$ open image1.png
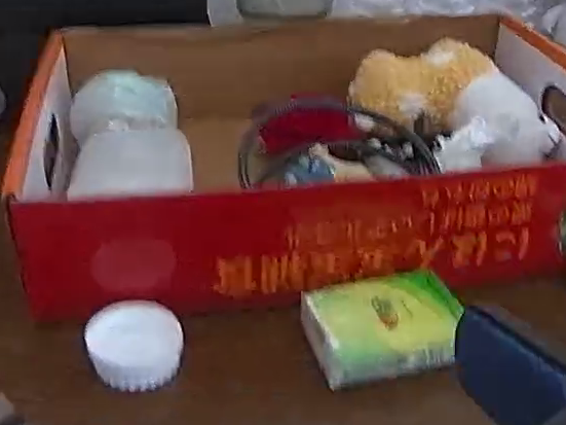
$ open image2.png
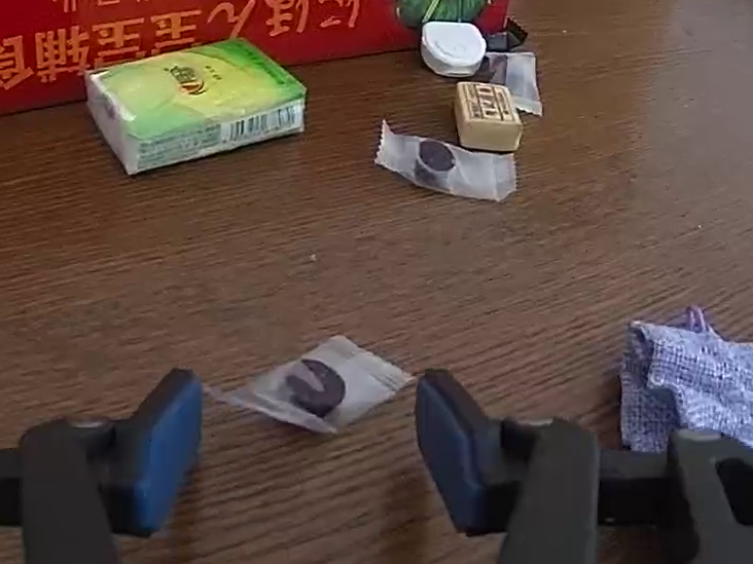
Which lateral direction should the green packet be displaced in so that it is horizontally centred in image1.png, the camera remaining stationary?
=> Left.
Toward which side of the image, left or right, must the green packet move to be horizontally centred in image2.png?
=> Right.
